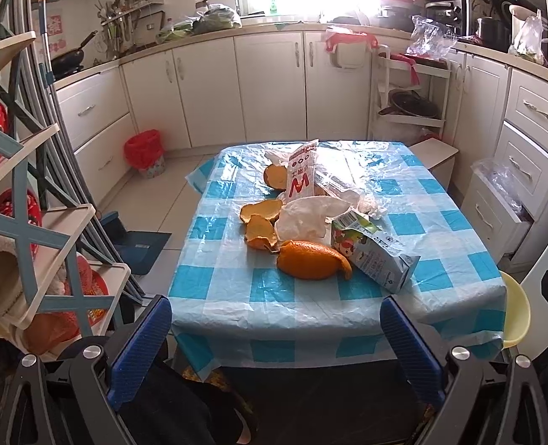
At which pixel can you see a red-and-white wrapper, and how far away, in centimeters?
(302,174), 42.2 centimeters

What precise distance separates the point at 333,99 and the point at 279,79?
12.50 inches

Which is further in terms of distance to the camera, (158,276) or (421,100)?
(421,100)

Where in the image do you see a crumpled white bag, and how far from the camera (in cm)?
[310, 218], 36.7 cm

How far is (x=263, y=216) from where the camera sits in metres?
0.41

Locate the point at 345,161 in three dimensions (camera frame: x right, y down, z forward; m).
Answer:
(0.163, -0.140, 0.567)

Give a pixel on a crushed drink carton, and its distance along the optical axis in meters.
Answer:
(373, 256), 0.306 meters

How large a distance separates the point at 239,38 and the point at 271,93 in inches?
14.64

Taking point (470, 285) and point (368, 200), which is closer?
point (470, 285)

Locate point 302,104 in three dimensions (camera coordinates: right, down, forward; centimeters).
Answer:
(15.9, -66.3, 134.7)

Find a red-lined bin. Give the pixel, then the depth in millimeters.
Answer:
[144,153], 1350 millimeters

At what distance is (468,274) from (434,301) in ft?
0.28

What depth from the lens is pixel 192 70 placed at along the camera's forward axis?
1.24 meters

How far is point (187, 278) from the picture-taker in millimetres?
339

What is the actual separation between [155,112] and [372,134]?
131.7 cm

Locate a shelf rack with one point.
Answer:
[21,223]

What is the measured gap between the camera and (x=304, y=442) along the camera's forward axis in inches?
18.29

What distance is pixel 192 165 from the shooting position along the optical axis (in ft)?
5.02

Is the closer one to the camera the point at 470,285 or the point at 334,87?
the point at 470,285

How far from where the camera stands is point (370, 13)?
4.257 feet

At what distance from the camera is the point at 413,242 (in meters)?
0.36

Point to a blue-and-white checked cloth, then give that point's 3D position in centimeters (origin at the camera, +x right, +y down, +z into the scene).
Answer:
(234,288), at (-5.1, 8.5, 32.4)

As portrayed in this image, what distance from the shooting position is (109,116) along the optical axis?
119.7cm
